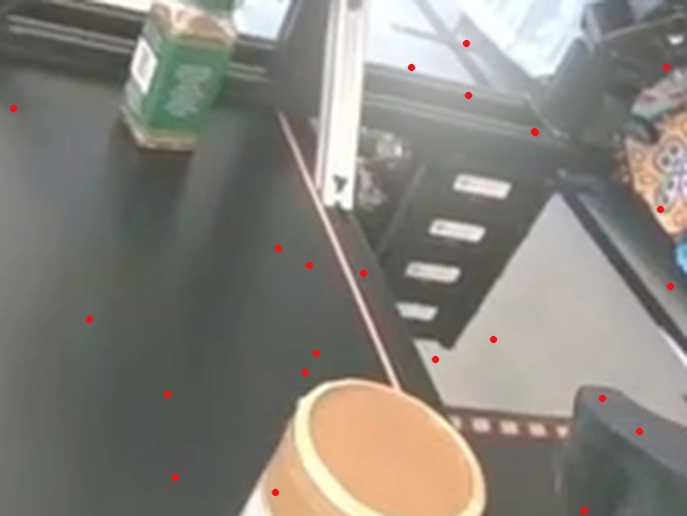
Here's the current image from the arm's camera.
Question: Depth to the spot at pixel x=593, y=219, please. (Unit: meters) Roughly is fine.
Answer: 2.9

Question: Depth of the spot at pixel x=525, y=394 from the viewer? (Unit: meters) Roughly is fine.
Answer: 2.1

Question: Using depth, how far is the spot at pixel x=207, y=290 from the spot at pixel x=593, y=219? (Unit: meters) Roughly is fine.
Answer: 2.5

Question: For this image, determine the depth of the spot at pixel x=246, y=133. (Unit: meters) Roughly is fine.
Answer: 0.7

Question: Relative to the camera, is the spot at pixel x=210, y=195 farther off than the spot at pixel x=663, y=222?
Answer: No.

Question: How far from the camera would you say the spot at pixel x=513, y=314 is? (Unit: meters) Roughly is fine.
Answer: 2.4

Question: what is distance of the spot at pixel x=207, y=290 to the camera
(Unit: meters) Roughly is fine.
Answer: 0.5

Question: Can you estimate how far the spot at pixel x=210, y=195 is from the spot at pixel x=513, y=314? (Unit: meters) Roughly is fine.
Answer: 1.9

